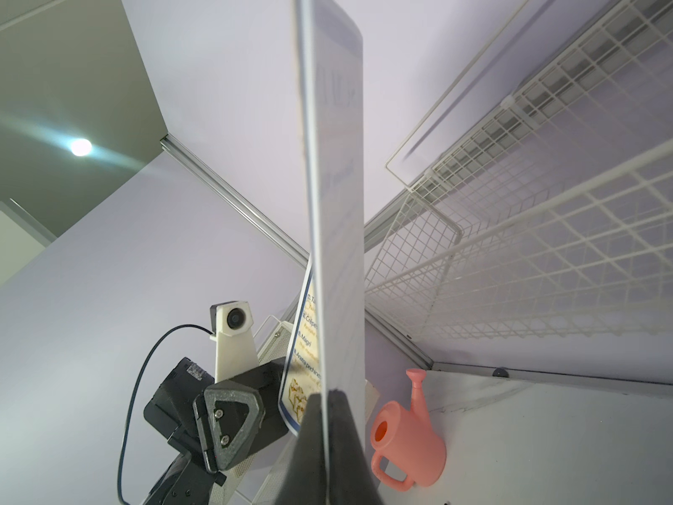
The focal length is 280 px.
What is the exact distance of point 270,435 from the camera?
281mm

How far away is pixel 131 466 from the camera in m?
0.569

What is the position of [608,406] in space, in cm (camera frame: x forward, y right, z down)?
(41.3, 37.5, 19.8)

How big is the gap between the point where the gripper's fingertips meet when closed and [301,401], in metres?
0.184

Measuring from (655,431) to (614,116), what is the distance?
0.373 m

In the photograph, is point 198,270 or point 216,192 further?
point 216,192

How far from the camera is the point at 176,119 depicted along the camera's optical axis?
0.645m

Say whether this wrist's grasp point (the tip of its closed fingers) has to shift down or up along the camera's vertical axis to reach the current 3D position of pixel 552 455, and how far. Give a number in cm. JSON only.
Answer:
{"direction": "down", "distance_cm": 22.5}

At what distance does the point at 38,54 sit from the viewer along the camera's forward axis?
115.6 cm

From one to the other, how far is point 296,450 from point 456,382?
0.715 meters

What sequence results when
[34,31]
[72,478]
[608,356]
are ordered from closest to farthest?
[608,356] → [72,478] → [34,31]

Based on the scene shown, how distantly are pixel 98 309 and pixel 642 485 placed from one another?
93.7 cm

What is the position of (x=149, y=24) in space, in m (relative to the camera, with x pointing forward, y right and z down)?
(0.447, -0.309, -0.352)

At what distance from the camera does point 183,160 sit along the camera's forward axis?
2.435ft

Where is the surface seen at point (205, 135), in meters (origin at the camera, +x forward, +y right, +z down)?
(0.624, -0.297, -0.247)

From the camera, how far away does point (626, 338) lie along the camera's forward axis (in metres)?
0.380

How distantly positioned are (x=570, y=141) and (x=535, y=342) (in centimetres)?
37.1

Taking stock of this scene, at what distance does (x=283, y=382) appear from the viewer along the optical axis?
0.282 metres

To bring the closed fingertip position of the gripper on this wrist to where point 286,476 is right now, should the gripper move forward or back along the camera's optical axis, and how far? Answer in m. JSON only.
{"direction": "back", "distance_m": 0.033}

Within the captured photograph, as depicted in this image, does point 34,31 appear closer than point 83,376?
No

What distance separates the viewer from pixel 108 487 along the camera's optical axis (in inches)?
21.80

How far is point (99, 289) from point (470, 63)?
2.624ft

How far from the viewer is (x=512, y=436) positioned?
49.5 centimetres

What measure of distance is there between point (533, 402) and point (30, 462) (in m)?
0.934

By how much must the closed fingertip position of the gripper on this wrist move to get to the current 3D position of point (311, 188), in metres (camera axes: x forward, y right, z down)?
(-0.023, -0.003, -0.064)

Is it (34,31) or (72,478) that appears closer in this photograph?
(72,478)

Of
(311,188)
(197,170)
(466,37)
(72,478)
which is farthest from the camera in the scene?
(197,170)
